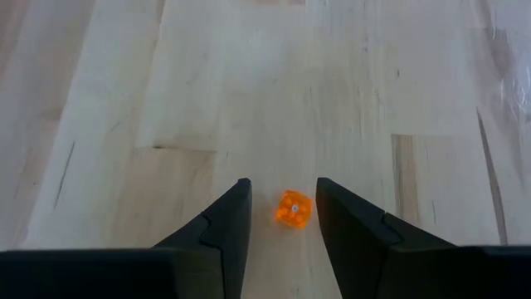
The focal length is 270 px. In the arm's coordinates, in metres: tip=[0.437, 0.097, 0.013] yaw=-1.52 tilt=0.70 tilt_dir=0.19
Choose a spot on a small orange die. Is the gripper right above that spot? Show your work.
Small orange die: pixel (293, 208)
Spot straight below the gripper: (291, 198)
Gap right in the picture ≈ 0.001 m
Gap up in the picture ≈ -0.004 m
Picture right, in the arm's axes = (cos(yaw), sin(yaw)) = (cos(-1.52), sin(-1.52)) = (0.051, -0.999)
Picture up, in the arm's axes = (-sin(yaw), cos(yaw)) = (0.999, 0.051)
Move = gap right × picture right + gap up × picture up = 0.001 × (0.051, -0.999) + (-0.004) × (0.999, 0.051) = (-0.004, -0.001) m
New position = tip + move = (0.437, 0.097) + (-0.004, -0.001) = (0.433, 0.096) m
Distance to move = √((-0.004)² + (-0.001)²) = 0.004 m
Lined up (within 0.02 m)? 0.004 < 0.02, so yes
